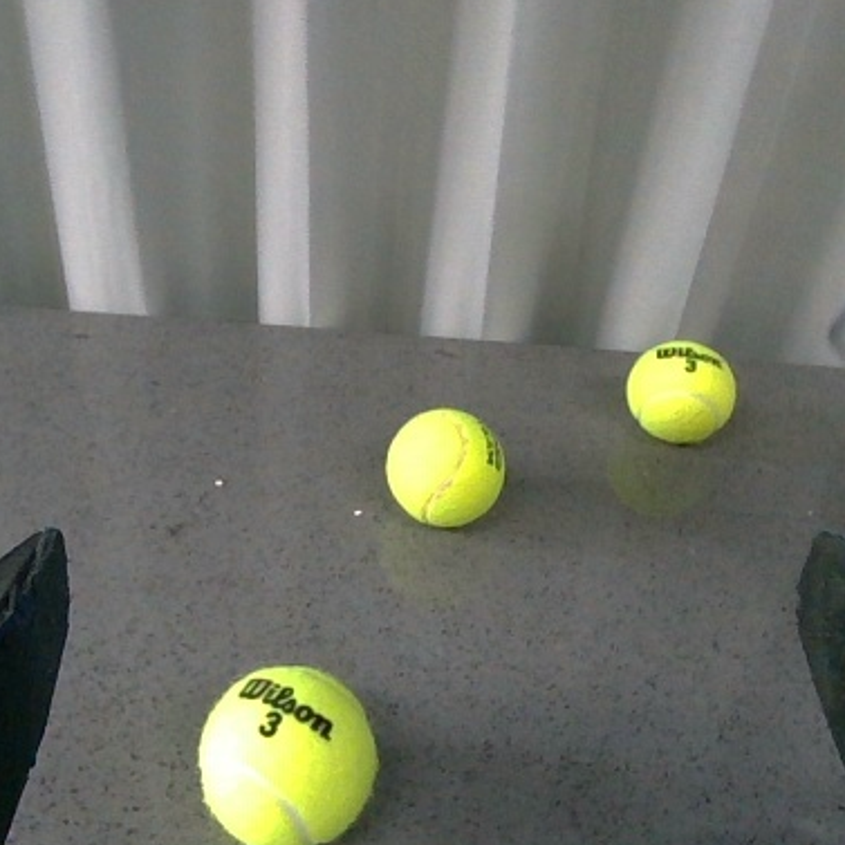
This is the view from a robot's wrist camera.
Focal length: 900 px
Prompt: Let's figure out how wide the yellow ball at column 288, row 743 is.
(A) 3 cm
(B) 7 cm
Response: B

